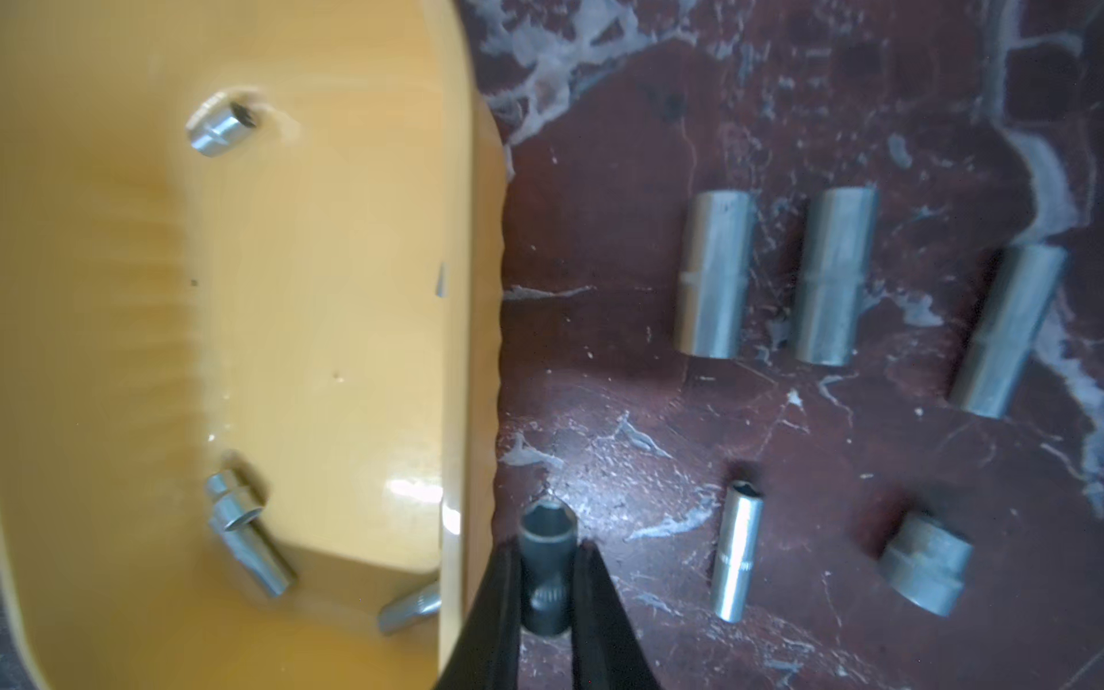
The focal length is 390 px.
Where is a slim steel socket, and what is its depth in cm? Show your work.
Pixel: (733, 559)
Endpoints: (724, 619), (746, 482)
Size in the image = √((746 − 724)² + (619 − 482)²) = 139 px
Real size ≈ 4.9 cm
Depth = focal length × real size ÷ size in the image = 390 × 4.9 ÷ 139 = 13.7 cm
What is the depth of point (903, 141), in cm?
11.7
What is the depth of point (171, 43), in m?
0.130
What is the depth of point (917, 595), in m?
0.123
